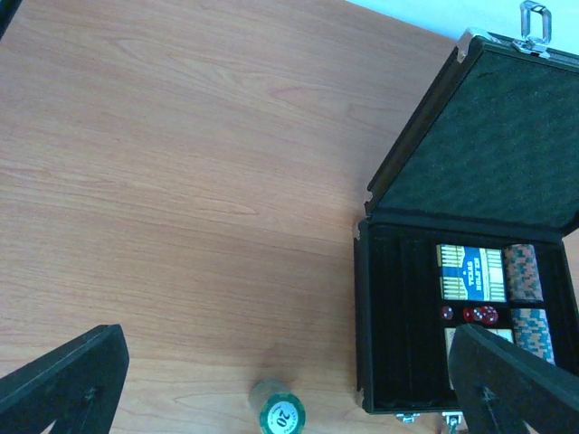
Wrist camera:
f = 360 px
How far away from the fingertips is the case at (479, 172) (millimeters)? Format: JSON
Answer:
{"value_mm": 350}
